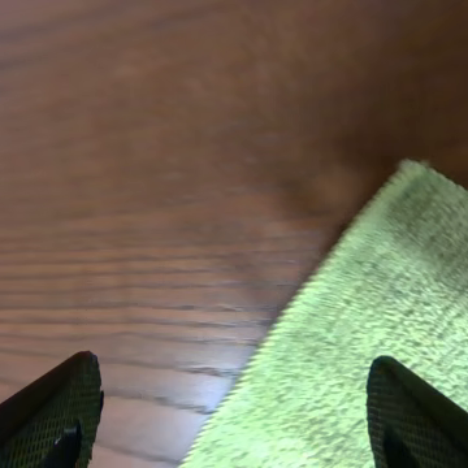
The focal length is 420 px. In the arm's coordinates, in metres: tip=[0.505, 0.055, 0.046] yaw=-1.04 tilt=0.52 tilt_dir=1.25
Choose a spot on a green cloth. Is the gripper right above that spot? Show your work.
Green cloth: at (445, 290)
Spot straight below the gripper: (288, 326)
Gap right in the image ≈ 0.049 m
Gap up in the image ≈ 0.016 m
Image right, in the arm's axes = (cos(yaw), sin(yaw)) = (cos(-1.04), sin(-1.04)) = (0.506, -0.862)
Image up, in the arm's axes = (-sin(yaw), cos(yaw)) = (0.862, 0.506)
Move = gap right · image right + gap up · image up = 0.049 · (0.506, -0.862) + 0.016 · (0.862, 0.506) = (0.039, -0.034) m
Target = tip + move = (0.505, 0.055) + (0.039, -0.034) = (0.544, 0.021) m
Length of the move = √(0.039² + (-0.034)²) = 0.052 m
Lined up (within 0.02 m)? 0.052 ≥ 0.02, so no
